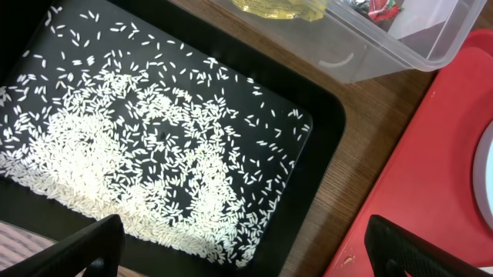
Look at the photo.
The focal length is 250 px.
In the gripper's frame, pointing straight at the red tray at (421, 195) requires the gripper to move down.
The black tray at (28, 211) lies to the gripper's left.
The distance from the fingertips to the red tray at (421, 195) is 26 cm.
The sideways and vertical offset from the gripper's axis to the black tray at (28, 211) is 16 cm to the left and 5 cm down.
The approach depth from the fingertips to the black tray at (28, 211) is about 7 cm.
